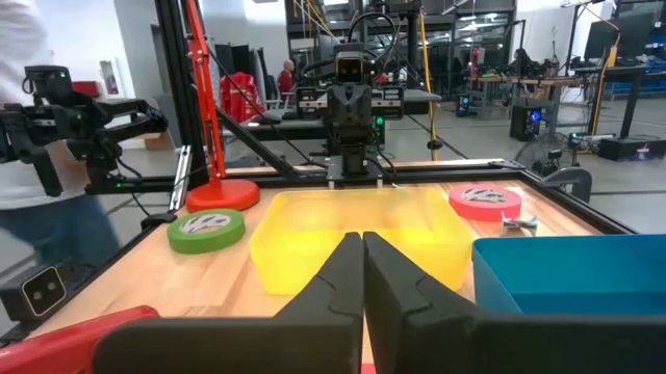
1. The spot at <248, 172> is how far from the camera? [feet]
The spot at <248, 172> sits about 2.8 feet away.
2. how far away is the spot at <511, 98> from the camera in this shot
[feet]
About 18.0 feet from the camera.
3. Which is farther from the spot the photo was taken from, the spot at <247, 49> or the spot at <372, 331>?
The spot at <247, 49>.
4. How far away from the viewer does the spot at <62, 43> sit? [feet]
Around 15.8 feet.
5. Estimate the extra distance from the camera to the spot at <260, 54> compared with the spot at <85, 163>. [feet]
By about 14.5 feet.
6. Estimate how far the spot at <62, 43> lies from the spot at <372, 331> in the physical scene. [feet]
Looks like 21.3 feet.
